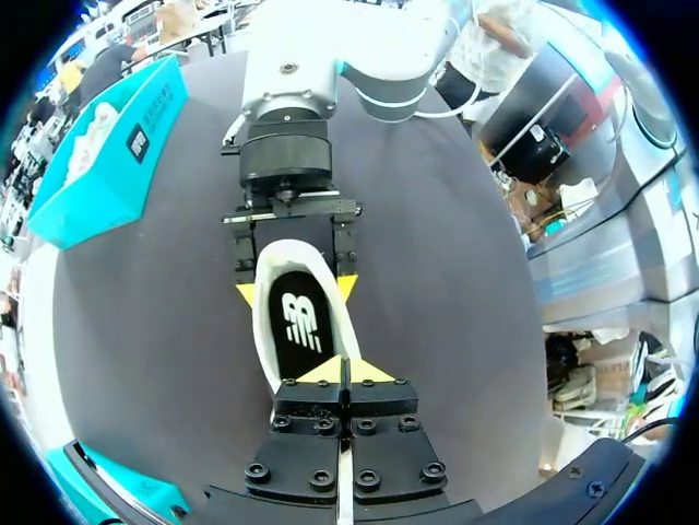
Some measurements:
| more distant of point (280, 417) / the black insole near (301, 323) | the black insole near (301, 323) |
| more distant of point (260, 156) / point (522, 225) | point (522, 225) |
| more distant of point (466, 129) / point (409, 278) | point (466, 129) |
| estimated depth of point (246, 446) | 0.193 metres |
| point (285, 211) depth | 0.195 metres |
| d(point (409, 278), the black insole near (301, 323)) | 0.146 metres |
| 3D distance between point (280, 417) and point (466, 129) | 2.271 metres |
